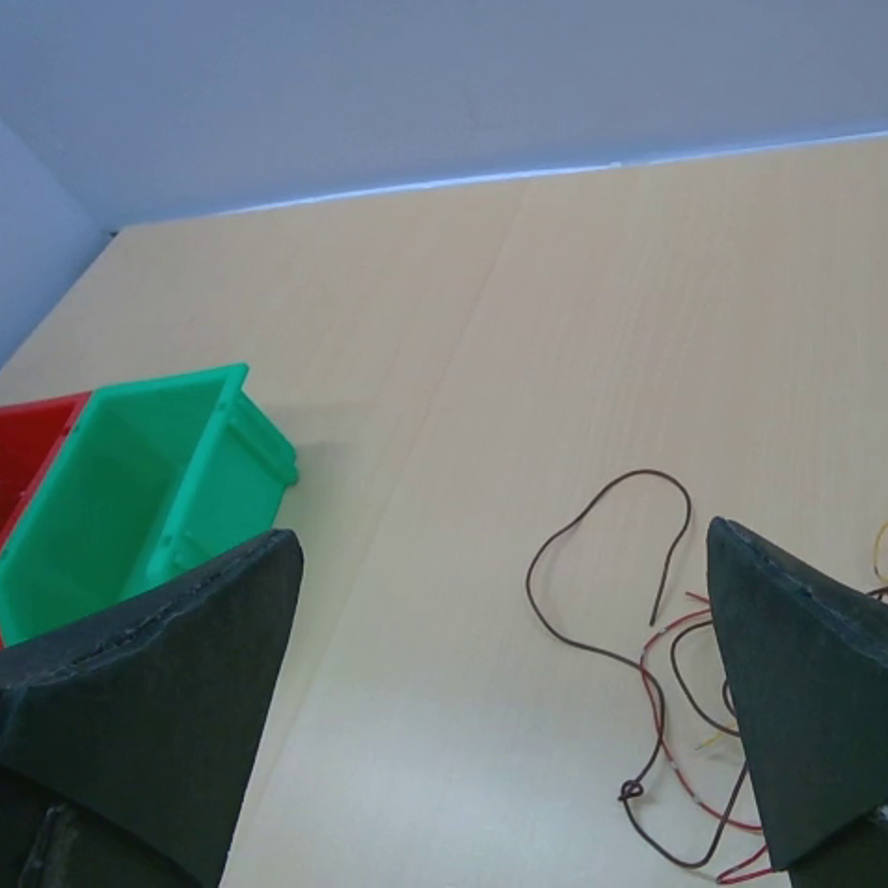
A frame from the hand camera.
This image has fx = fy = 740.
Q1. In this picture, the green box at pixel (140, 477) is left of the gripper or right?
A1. Left

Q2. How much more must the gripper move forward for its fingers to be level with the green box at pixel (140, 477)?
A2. Approx. 8.7 inches

